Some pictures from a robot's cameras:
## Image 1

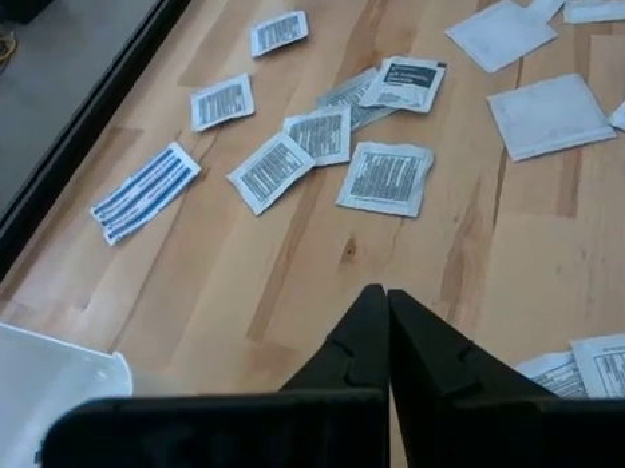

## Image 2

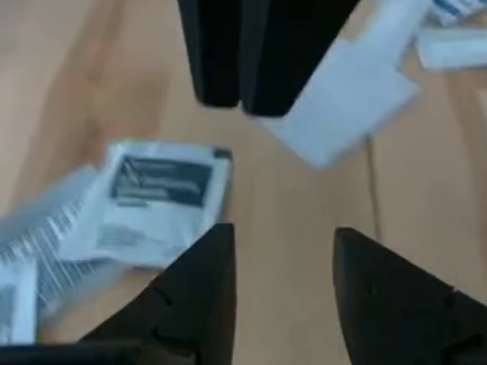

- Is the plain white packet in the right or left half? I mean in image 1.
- right
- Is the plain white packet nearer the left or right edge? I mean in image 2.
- left
